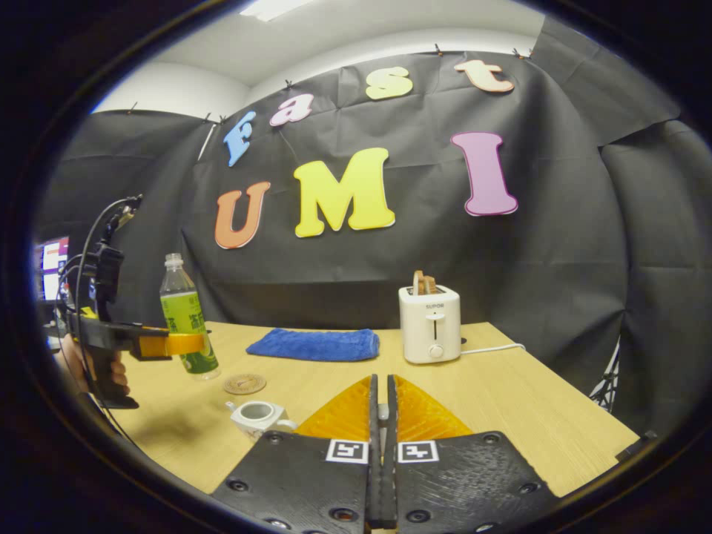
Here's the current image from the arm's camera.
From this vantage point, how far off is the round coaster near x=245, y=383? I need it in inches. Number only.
15.1
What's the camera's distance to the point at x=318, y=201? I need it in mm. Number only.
786
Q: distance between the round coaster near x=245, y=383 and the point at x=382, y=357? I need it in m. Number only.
0.322
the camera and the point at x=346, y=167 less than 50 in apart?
yes
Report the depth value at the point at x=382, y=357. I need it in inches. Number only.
20.5
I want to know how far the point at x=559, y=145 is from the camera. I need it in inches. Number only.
17.1
